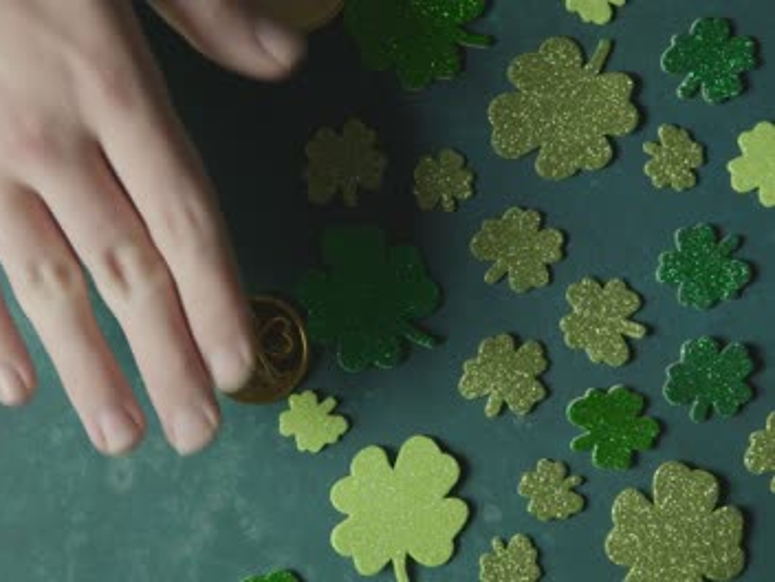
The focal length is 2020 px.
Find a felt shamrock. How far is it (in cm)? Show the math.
Position in the image: (562, 109)
Opposite edges: (494, 137), (632, 82)
Apparent span = sqrt((632 - 494)^2 + (137 - 82)^2) = 149 px
True span: about 4.7 cm
Depth = focal length * true span / apparent span = 2020 * 4.7 / 149 = 63.7 cm
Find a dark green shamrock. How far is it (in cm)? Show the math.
Position in the image: (368, 298)
Opposite edges: (348, 228), (386, 367)
Apparent span = sqrt((386 - 348)^2 + (367 - 228)^2) = 144 px
True span: about 4.6 cm
Depth = focal length * true span / apparent span = 2020 * 4.6 / 144 = 64.5 cm
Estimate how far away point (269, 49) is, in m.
0.587
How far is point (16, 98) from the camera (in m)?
0.566
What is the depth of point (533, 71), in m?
0.638
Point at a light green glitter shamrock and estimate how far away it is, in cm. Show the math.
Position in the image: (703, 267)
Opposite edges: (661, 254), (749, 281)
Apparent span = sqrt((749 - 661)^2 + (281 - 254)^2) = 92 px
True span: about 2.9 cm
Depth = focal length * true span / apparent span = 2020 * 2.9 / 92 = 63.7 cm
